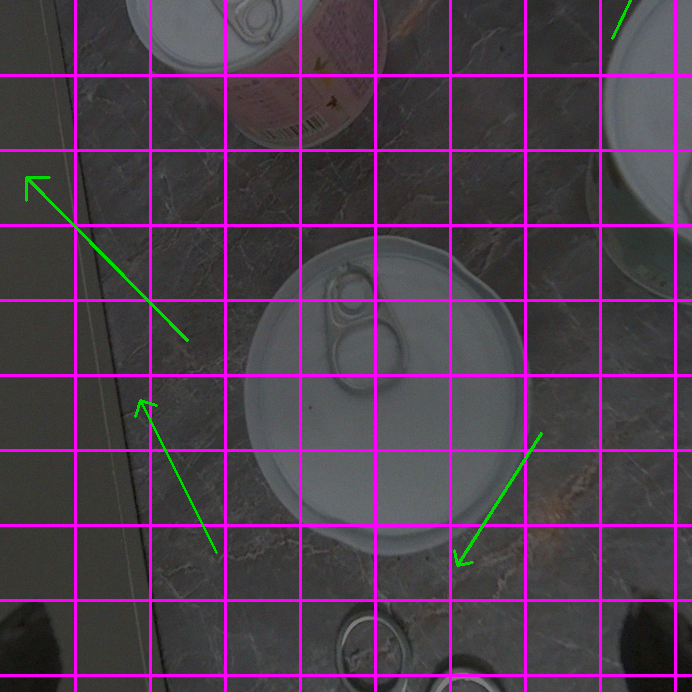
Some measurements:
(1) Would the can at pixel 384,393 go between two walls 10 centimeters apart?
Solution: Yes
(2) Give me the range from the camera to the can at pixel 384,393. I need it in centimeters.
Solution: 14.9 centimeters
